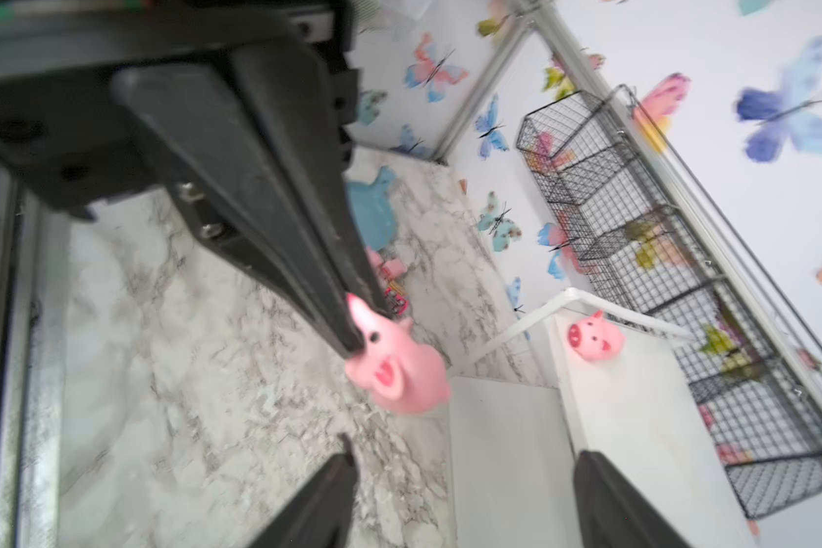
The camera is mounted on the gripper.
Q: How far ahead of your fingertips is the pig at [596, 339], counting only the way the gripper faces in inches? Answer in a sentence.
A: The fingertips would draw level with the pig at [596, 339] after a forward move of 5.9 inches.
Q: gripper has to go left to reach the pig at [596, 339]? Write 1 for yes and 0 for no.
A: 0
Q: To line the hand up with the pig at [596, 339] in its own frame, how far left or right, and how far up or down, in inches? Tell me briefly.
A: Shift 4.2 inches right and 2.4 inches down.
